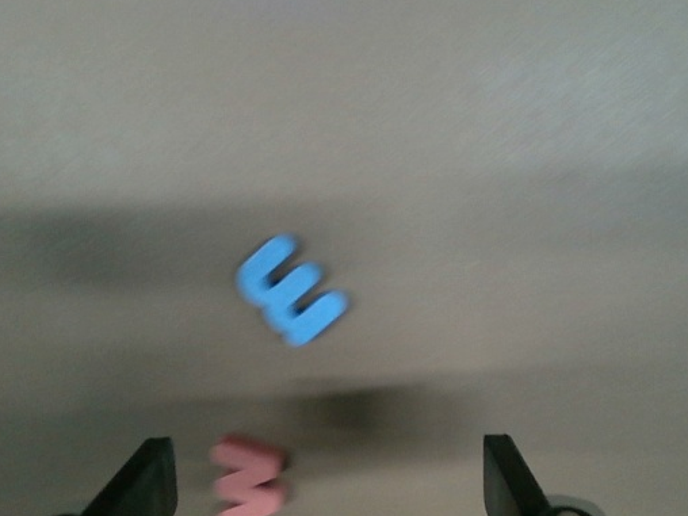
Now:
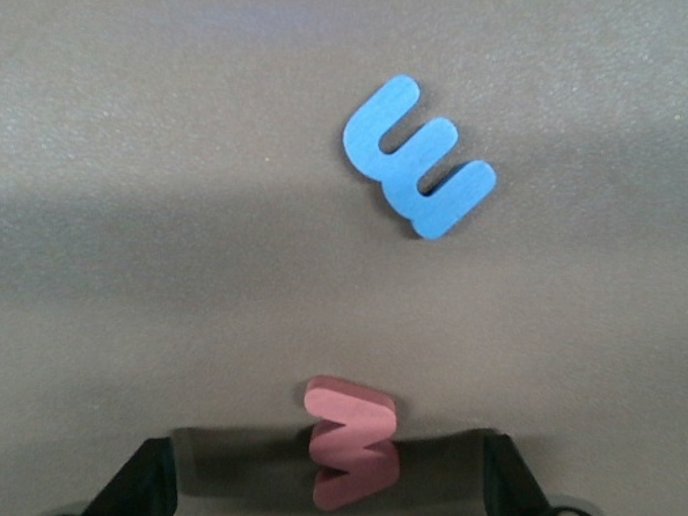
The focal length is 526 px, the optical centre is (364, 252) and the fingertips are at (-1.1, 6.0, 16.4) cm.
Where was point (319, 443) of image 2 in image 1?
[221, 482]
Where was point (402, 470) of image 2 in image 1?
[287, 502]
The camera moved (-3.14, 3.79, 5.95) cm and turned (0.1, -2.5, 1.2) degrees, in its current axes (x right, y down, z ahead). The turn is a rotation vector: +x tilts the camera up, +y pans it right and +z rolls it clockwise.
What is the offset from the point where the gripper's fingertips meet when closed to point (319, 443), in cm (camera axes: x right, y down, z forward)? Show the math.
Same point in image 1: (221, 482)
Lens distortion: small
Corrected for the turn = (221, 482) rotated by (-0.1, 2.5, -1.2) degrees = (250, 483)
Disparity in x = 250 - 319 = -69 px
Pixels from centre = 250 - 364 = -114 px
Depth = (focal length · move right - pixels from centre · move ahead) / disparity = (526 · (-3.14) - (-114) · 5.95) / (-69) = (-1651.64 - (-678.3)) / (-69) = -973.34 / (-69) = 14.1 cm
Right of the camera = (x - centre x) · depth / focal length = (319 - 364) · 14.1 / 526 = -1.2 cm
Down from the camera = (y - centre y) · depth / focal length = (443 - 252) · 14.1 / 526 = 5.1 cm
From the fingertips = (right, down, depth) - fingertips = (-1.2, 5.1, 14.1) - (-1.1, 6.0, 16.4) = (-0.1, -0.9, -2.3) cm
Between the fingers? maybe
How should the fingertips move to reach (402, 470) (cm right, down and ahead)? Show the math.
Same point in image 1: (287, 502)
Lens distortion: small
Corrected for the turn = (287, 502) rotated by (-0.1, 2.5, -1.2) degrees = (315, 503)
Disparity in x = 315 - 402 = -87 px
Pixels from centre = 315 - 364 = -49 px
Depth = (focal length · move right - pixels from centre · move ahead) / disparity = (526 · (-3.14) - (-49) · 5.95) / (-87) = (-1651.64 - (-291.55)) / (-87) = -1360.09 / (-87) = 15.6 cm
Right of the camera = (x - centre x) · depth / focal length = (402 - 364) · 15.6 / 526 = 1.1 cm
Down from the camera = (y - centre y) · depth / focal length = (470 - 252) · 15.6 / 526 = 6.5 cm
From the fingertips = (right, down, depth) - fingertips = (1.1, 6.5, 15.6) - (-1.1, 6.0, 16.4) = (2.2, 0.5, -0.8) cm
Between the fingers? maybe
